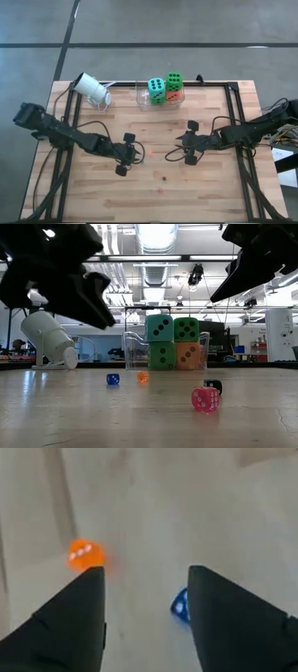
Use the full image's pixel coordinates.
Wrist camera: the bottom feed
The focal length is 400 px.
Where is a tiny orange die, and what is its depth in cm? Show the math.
Pixel: (83, 553)
Endpoints: (68, 554), (105, 554)
Apparent span = 105 - 68 = 37 px
True span ≈ 1.8 cm
Distance from the camera = focal length · true span / apparent span = 400 · 1.8 / 37 = 19.5 cm
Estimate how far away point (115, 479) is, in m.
0.217
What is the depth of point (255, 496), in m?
0.191
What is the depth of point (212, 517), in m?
0.193
